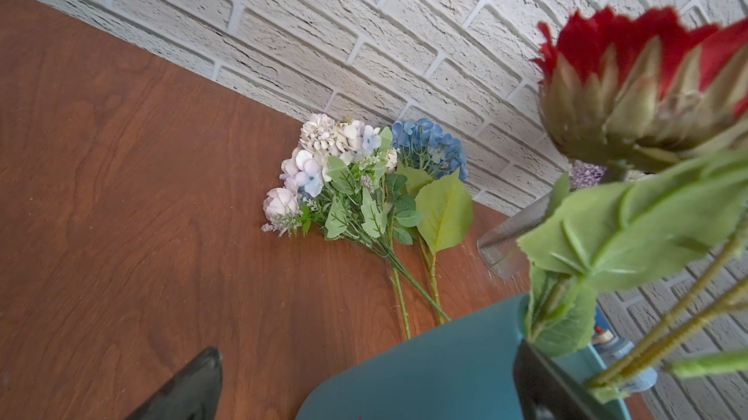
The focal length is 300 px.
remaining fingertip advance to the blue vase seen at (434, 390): 0.025 metres.
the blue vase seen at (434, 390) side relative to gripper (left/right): Right.
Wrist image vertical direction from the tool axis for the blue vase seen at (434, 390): Down.
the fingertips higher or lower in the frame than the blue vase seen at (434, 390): Higher.
